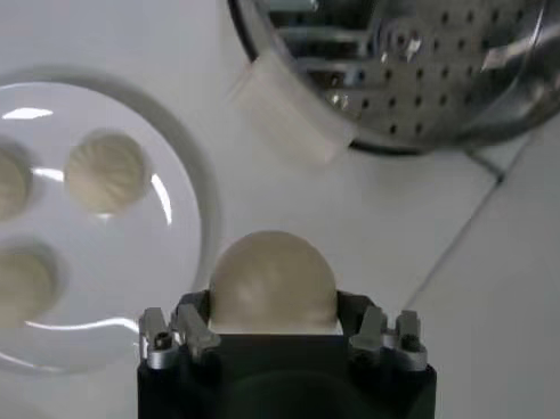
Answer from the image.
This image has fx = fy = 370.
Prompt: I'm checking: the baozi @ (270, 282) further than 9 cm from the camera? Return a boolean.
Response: true

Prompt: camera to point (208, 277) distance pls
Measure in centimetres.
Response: Somewhere near 45.4 cm.

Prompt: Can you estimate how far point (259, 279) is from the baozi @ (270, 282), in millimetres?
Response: Somewhere around 7 mm.

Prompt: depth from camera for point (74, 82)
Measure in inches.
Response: Approximately 15.6 in.

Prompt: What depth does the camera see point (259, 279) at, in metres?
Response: 0.220 m or so.

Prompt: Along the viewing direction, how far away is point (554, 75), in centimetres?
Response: It's about 29.4 cm away.

